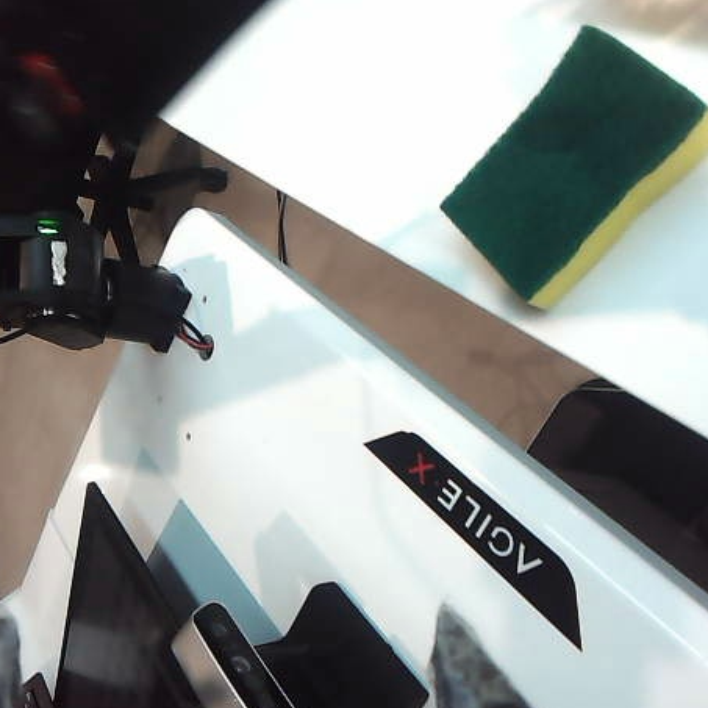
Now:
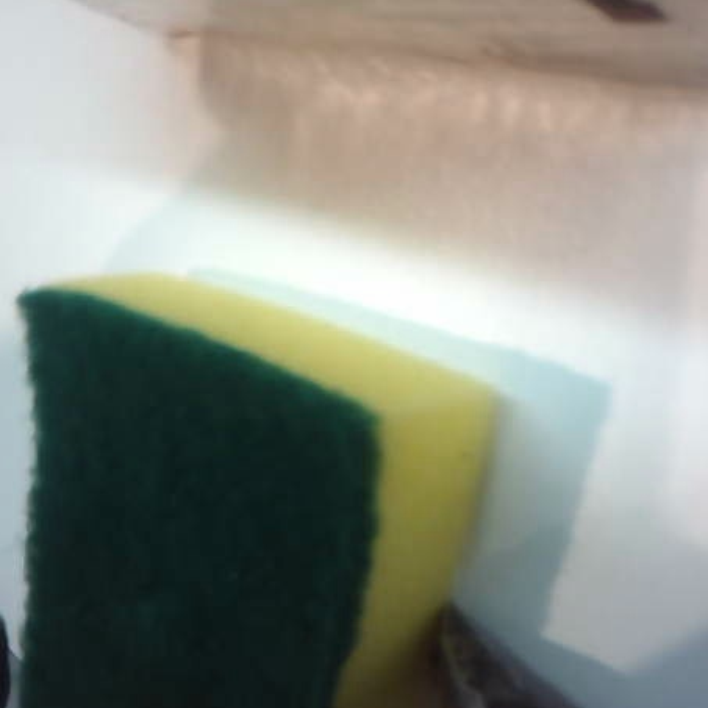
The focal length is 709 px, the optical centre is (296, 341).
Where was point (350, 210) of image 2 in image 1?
[695, 38]
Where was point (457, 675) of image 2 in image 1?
on the gripper
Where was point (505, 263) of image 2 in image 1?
out of view
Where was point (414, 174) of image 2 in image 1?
out of view
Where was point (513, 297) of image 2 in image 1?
out of view
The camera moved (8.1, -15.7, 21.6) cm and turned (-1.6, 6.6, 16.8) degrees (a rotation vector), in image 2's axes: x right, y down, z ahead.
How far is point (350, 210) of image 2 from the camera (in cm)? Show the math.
In image 1: (695, 38)
Lens distortion: small
Corrected for the turn = (695, 38) rotated by (1.6, -6.6, -16.8) degrees = (498, -58)
Shift in y = -58 - 210 = -268 px
Pixels from centre = -58 - 341 = -399 px
Depth = (focal length · move down - pixels from centre · move ahead) / shift = (709 · (-15.7) - (-399) · 21.6) / (-268) = (-11131.3 - (-8618.4)) / (-268) = -2512.9 / (-268) = 9.4 cm
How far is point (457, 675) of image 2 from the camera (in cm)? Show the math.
In image 1: it moves with the camera, so can't triangulate
Depth ≈ 8.9 cm
